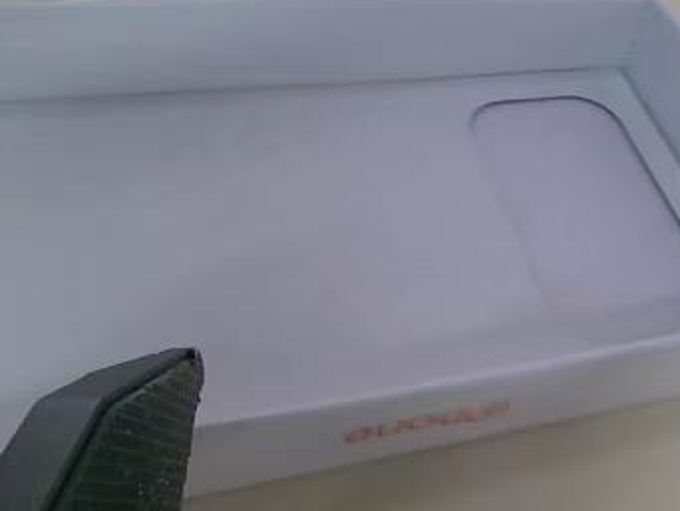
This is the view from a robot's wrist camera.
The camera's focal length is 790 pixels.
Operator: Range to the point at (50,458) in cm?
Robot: 6.8
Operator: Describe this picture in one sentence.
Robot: A dark gripper finger is at the lower left, in front of an open, empty white box or lid with reddish lettering on its side and a rounded outline at one end of its inside.
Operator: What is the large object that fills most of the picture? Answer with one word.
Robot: Box
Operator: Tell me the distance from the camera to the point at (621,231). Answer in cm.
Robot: 18.6
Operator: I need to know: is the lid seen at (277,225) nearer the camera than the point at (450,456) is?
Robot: no
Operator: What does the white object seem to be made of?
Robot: Cardboard, by the look of it
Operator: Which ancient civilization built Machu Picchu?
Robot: The Inca
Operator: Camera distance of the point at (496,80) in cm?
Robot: 21.5
